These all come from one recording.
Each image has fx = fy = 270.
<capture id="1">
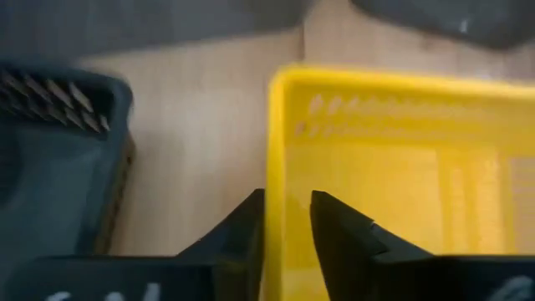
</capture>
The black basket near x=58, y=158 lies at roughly 12.2 cm from the camera.
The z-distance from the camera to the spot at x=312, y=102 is 10.2 cm.
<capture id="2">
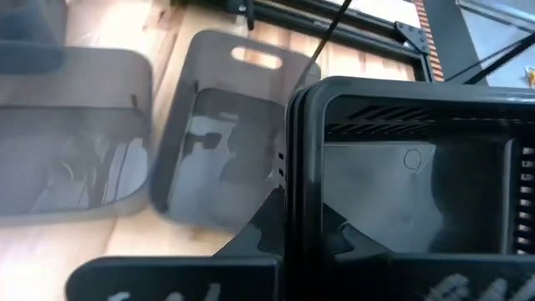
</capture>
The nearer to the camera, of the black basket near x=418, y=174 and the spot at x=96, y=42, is the black basket near x=418, y=174.
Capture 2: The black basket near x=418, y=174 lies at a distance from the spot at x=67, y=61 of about 37.9 cm.
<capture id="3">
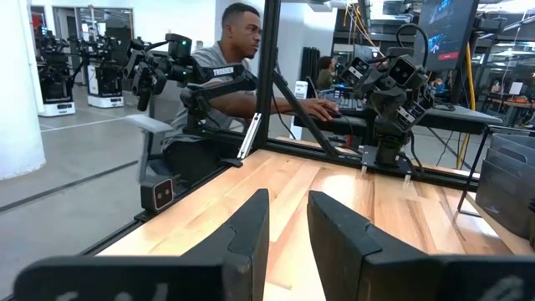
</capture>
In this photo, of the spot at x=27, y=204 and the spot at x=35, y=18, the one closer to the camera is the spot at x=27, y=204.
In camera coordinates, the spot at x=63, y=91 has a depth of 402.1 cm.
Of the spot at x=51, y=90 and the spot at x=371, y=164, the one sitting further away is the spot at x=51, y=90.
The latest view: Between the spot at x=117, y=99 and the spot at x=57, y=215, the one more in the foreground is the spot at x=57, y=215.
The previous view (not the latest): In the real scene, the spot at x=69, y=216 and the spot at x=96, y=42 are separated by 22.4 cm, point to point.
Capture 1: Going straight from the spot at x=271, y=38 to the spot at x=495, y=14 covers 13.2 cm.
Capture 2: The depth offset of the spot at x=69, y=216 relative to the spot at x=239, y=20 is -17.5 cm.
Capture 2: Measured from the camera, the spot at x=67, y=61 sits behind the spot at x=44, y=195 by 6.6 cm.
